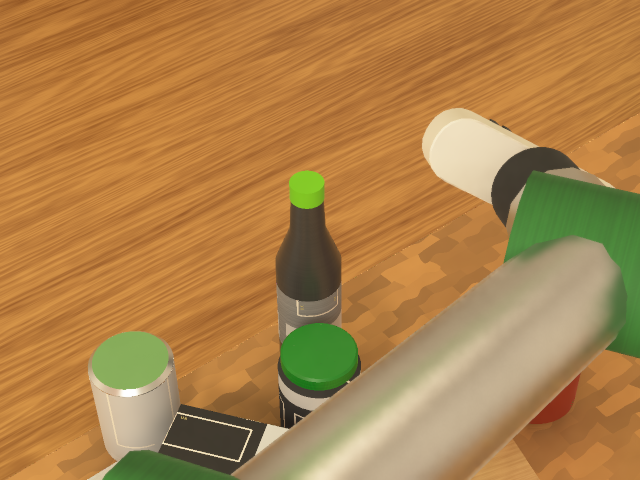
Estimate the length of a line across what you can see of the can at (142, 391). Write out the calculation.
Real size ≈ 7.1 cm
Opposite edges: (95, 401), (177, 385)
Size in the image = √((177 - 95)² + (401 - 385)²) = 84 px
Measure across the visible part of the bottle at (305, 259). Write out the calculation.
Real size ≈ 5.8 cm
Opposite edges: (275, 261), (340, 258)
Size in the image = √((340 - 275)² + (261 - 258)²) = 65 px
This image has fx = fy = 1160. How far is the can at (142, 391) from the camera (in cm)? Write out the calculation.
Distance from the camera = focal length × real size / size in the image = 1160 × 7.1 / 84 = 98.0 cm
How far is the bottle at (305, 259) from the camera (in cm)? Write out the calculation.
Distance from the camera = focal length × real size / size in the image = 1160 × 5.8 / 65 = 103.5 cm
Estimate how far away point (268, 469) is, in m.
0.459
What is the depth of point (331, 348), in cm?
100.2
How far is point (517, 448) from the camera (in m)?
1.060
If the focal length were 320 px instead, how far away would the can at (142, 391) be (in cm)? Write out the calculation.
Distance from the camera = focal length × real size / size in the image = 320 × 7.1 / 84 = 27.0 cm
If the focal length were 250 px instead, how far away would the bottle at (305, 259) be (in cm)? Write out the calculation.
Distance from the camera = focal length × real size / size in the image = 250 × 5.8 / 65 = 22.3 cm
